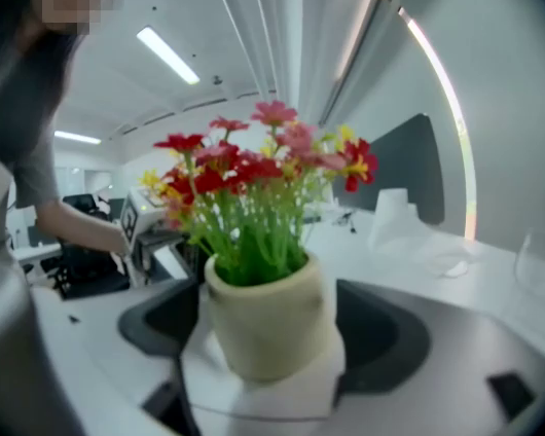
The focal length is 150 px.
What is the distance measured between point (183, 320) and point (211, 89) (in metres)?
3.874

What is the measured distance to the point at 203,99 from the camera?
2773 millimetres

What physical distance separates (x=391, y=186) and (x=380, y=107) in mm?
637

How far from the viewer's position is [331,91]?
116.0 centimetres

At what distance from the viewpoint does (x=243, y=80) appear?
2.408 metres

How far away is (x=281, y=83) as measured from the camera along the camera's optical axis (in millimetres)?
1272

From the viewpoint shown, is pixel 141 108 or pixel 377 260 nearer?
pixel 377 260

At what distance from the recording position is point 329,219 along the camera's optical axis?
0.620 meters

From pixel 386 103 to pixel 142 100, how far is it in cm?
410.5

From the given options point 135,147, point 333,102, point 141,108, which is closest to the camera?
point 333,102

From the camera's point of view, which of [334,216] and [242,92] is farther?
[242,92]

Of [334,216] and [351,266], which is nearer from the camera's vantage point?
[351,266]

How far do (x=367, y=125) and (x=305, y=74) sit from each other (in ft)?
2.741

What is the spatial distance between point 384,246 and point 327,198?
177.9cm

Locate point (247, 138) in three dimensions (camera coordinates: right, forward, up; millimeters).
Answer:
(-509, 2934, 1643)

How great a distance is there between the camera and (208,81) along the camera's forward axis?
2.240 meters

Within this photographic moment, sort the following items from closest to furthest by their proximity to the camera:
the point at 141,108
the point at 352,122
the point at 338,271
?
the point at 338,271 < the point at 352,122 < the point at 141,108

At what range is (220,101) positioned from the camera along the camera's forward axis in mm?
2853

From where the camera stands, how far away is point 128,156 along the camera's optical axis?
3144 millimetres

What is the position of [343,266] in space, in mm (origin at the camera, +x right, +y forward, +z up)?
(123, 252, -85)

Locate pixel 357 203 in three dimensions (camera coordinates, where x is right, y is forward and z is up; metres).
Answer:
(0.383, 0.656, 0.064)

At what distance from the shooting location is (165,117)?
297.4cm

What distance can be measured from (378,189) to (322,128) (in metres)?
1.800
